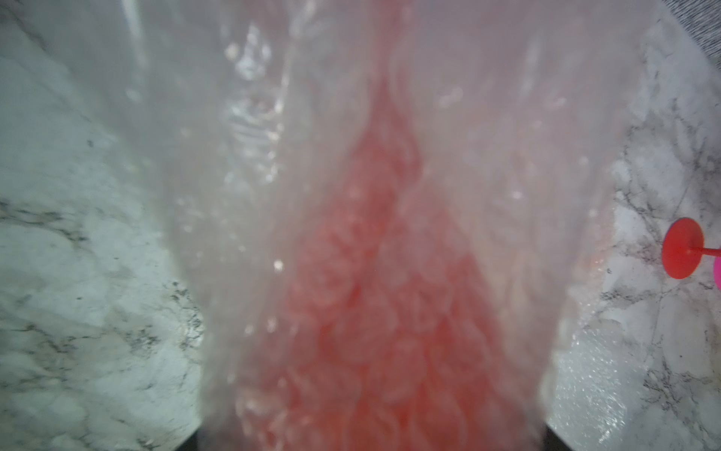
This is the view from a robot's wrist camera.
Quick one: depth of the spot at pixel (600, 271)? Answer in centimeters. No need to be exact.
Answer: Somewhere near 29 centimeters.
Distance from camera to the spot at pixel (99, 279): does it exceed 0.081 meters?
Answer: yes
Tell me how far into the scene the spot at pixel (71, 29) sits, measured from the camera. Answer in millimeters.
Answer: I'd estimate 168 millimeters.
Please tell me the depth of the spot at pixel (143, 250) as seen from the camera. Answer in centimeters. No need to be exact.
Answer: 19 centimeters, roughly.
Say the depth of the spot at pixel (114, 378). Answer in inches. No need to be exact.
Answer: Estimated at 8 inches.
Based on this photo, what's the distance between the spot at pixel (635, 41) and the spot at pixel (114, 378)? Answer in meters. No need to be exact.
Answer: The distance is about 0.58 meters.
